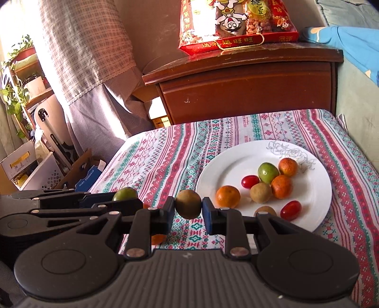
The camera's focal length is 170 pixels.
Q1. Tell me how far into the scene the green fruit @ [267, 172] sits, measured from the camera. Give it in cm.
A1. 23.1 cm

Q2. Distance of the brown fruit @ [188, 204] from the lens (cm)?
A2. 13.3 cm

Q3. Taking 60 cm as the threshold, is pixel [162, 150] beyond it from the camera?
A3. Nope

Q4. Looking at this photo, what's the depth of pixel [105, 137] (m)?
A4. 0.638 m

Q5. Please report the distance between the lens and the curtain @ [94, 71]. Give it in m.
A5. 0.502 m

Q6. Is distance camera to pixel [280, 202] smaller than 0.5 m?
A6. Yep

